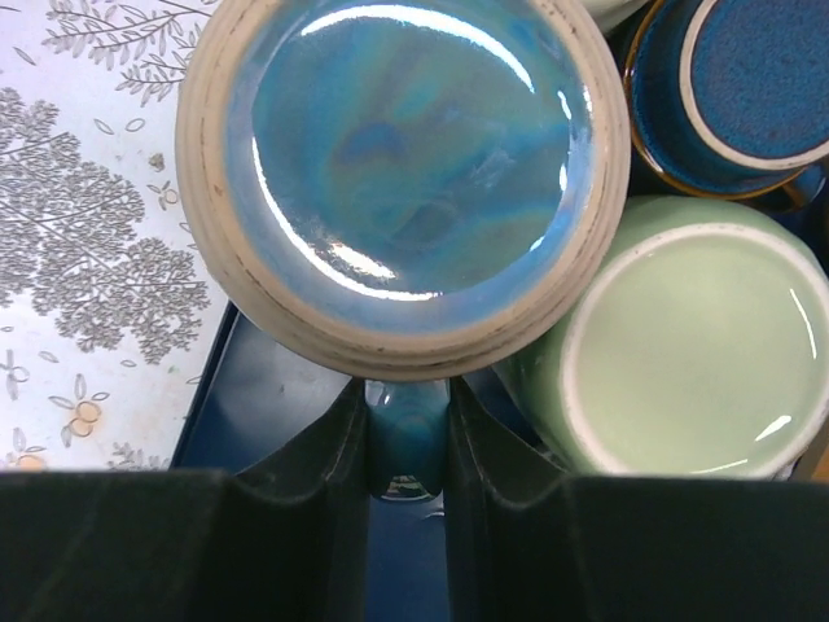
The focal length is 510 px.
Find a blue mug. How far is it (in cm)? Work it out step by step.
Location: (404, 174)
Opposite edges: (200, 250), (605, 250)
Span in pixels = 605 - 200 = 405 px
True span: about 7.4 cm
Distance from the camera = focal length * true span / span in pixels = 510 * 7.4 / 405 = 9.3 cm
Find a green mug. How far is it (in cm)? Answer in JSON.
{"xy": [687, 363], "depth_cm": 12.5}
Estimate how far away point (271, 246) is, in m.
0.09
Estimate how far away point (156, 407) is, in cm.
21.4
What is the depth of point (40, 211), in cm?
20.0
